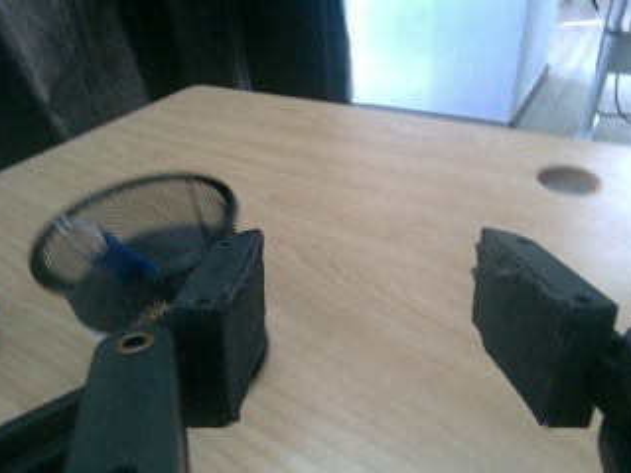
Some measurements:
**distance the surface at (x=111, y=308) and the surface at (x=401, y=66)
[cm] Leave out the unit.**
183.0

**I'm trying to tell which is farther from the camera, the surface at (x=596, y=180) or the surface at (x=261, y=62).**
surface at (x=261, y=62)

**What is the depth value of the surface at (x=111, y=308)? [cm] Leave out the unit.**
18.0

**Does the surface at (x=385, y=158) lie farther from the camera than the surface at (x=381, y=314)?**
Yes

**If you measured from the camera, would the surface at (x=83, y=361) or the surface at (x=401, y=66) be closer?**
surface at (x=83, y=361)

